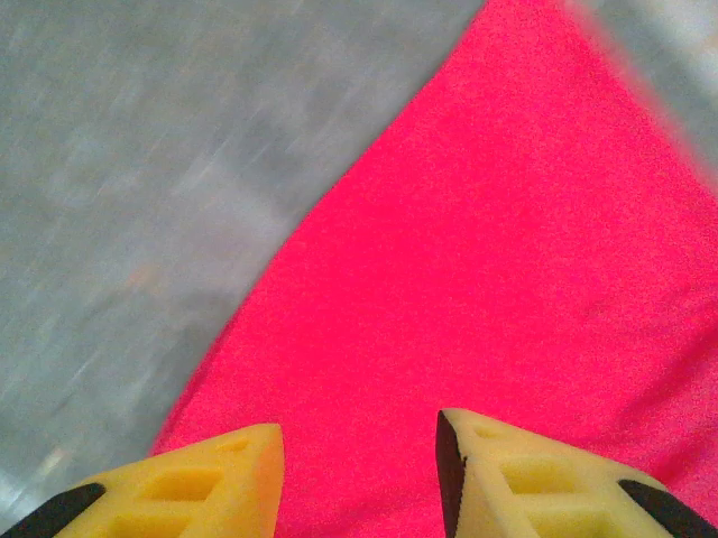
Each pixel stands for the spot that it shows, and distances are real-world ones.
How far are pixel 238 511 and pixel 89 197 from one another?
0.216m

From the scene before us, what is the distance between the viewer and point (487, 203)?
0.990 ft

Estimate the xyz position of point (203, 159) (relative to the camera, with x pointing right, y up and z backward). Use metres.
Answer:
(-0.084, 0.062, -0.246)

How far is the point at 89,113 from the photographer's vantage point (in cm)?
23.0

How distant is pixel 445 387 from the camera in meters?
0.281

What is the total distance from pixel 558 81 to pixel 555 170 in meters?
0.070

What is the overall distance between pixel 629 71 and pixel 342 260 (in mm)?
293

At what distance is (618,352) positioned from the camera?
1.080 feet

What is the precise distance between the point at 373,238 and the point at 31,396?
197 mm

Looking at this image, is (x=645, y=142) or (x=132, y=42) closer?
(x=132, y=42)

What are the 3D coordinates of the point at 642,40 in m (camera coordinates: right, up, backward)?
(0.240, 0.191, -0.363)

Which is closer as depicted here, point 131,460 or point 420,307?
point 131,460

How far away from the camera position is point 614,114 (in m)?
0.346

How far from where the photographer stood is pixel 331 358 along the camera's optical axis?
10.18 inches

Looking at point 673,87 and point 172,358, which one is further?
point 673,87

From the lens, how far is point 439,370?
11.05 inches

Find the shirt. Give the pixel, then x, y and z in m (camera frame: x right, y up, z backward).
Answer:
[494,281], at (0.095, -0.008, -0.299)

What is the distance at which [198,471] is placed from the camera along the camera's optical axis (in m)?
0.068
